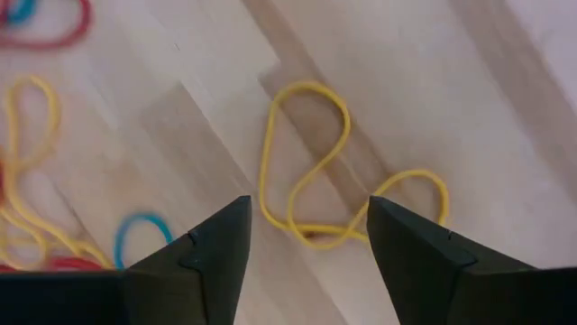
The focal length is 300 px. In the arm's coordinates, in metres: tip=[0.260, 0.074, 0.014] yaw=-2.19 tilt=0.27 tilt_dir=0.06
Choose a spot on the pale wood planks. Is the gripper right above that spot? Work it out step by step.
Pale wood planks: pixel (388, 82)
Spot straight below the gripper: (321, 192)
Offset right in the picture ≈ 0.028 m
Offset up in the picture ≈ 0.049 m
Picture right, in the arm's axes = (cos(yaw), sin(yaw)) = (cos(-2.19), sin(-2.19)) = (-0.580, -0.814)
Picture up, in the arm's axes = (-sin(yaw), cos(yaw)) = (0.814, -0.580)
Move = offset right × picture right + offset up × picture up = 0.028 × (-0.580, -0.814) + 0.049 × (0.814, -0.580) = (0.024, -0.051) m
New position = tip + move = (0.260, 0.074) + (0.024, -0.051) = (0.284, 0.023) m
Distance to move = √(0.024² + (-0.051)²) = 0.056 m
Lined up (within 0.02 m)? 0.056 ≥ 0.02, so no
